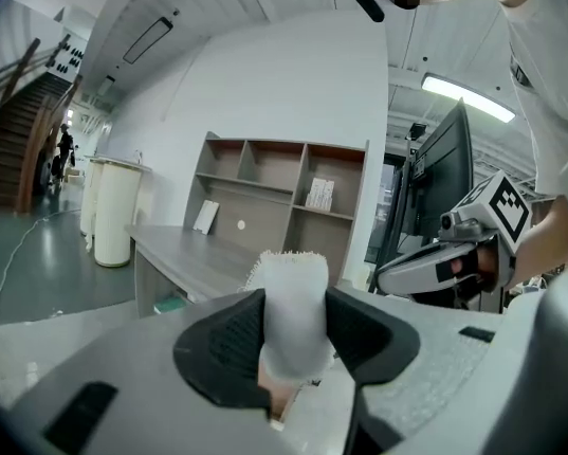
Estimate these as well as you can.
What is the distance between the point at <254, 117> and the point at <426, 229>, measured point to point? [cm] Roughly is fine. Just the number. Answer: 123
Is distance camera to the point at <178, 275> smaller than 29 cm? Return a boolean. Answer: False
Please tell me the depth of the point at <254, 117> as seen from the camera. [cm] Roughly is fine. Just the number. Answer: 86
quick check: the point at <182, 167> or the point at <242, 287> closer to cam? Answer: point at <242, 287>
